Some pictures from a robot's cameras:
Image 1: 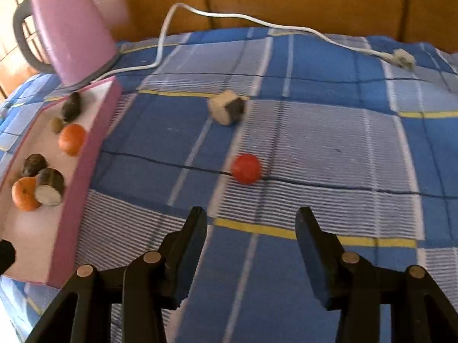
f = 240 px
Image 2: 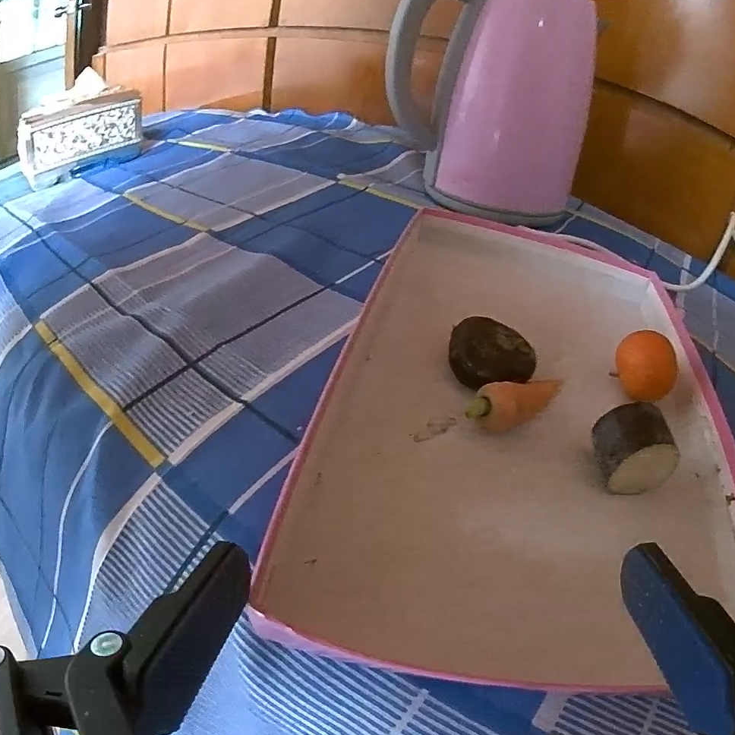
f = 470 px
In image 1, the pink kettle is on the left.
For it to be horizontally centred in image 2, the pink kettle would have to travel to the left.
